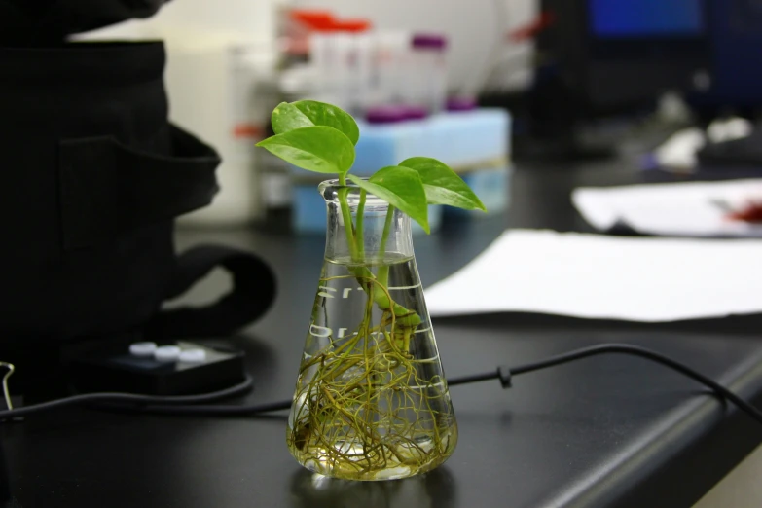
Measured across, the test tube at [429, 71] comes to 0.029 meters.
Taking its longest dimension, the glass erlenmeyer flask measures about 0.107 meters.
